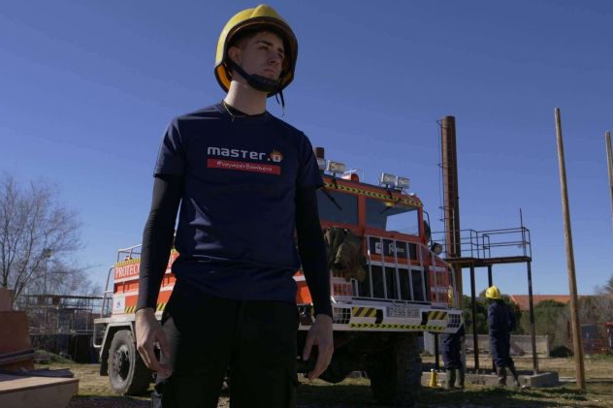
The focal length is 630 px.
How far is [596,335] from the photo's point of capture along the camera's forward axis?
93.9ft

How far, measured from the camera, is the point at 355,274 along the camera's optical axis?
26.8ft

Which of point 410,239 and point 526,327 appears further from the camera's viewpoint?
point 526,327

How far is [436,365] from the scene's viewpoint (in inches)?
583

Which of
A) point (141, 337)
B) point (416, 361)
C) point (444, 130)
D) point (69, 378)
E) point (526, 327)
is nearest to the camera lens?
point (141, 337)

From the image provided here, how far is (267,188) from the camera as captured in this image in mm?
2275

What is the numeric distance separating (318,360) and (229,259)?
0.57 meters

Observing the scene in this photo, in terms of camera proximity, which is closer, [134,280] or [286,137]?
[286,137]

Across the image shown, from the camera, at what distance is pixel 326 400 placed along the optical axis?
9.89 meters

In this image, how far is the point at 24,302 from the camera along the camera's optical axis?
28616 mm

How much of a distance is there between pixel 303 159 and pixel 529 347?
27.4 m

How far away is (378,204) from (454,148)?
13.4 metres

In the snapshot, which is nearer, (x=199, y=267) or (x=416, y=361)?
(x=199, y=267)

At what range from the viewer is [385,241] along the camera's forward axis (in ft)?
31.4

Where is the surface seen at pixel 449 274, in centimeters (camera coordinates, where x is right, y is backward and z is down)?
(235, -1027, 116)

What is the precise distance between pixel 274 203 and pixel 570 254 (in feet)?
37.1

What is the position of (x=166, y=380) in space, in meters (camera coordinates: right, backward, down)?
(-0.46, -2.06, 0.58)

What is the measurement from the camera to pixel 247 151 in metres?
2.30

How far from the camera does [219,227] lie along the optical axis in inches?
85.0

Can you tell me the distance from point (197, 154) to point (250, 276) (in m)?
0.49

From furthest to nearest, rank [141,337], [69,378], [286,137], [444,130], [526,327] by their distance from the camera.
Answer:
[526,327] → [444,130] → [69,378] → [286,137] → [141,337]

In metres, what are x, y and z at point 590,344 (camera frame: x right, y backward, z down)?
(12.30, -27.16, 6.09)

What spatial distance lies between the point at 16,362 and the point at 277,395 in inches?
163
